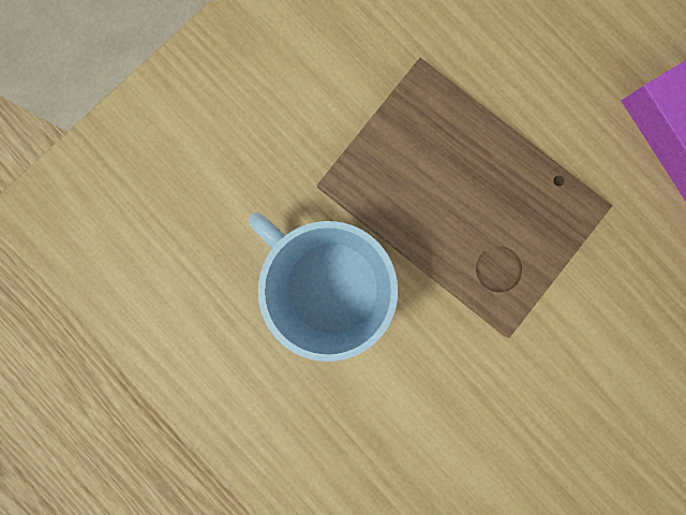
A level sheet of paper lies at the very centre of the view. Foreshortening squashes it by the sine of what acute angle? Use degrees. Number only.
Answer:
87
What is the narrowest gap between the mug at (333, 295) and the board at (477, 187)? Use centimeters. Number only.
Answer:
1.4
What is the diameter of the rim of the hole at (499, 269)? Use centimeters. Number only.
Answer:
3.1
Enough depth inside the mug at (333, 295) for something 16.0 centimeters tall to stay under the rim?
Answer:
no
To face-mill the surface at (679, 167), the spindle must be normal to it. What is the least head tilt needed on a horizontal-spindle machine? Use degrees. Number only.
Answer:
0
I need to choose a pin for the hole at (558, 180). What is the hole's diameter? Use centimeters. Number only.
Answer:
0.8
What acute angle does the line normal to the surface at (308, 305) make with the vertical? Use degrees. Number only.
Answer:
0
